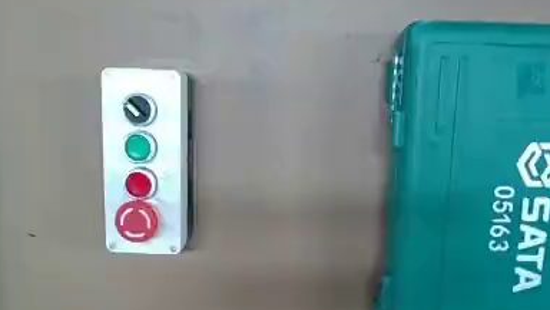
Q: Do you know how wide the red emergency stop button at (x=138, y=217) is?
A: about 40 mm
